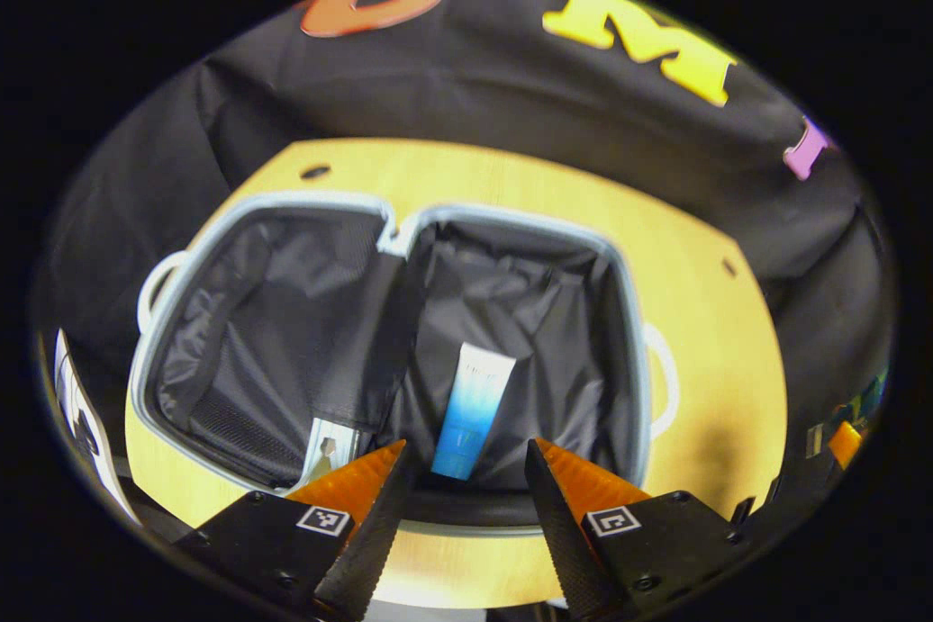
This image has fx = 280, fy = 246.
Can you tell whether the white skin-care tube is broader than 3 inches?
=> no
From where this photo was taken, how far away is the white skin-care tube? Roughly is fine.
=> ~10 inches
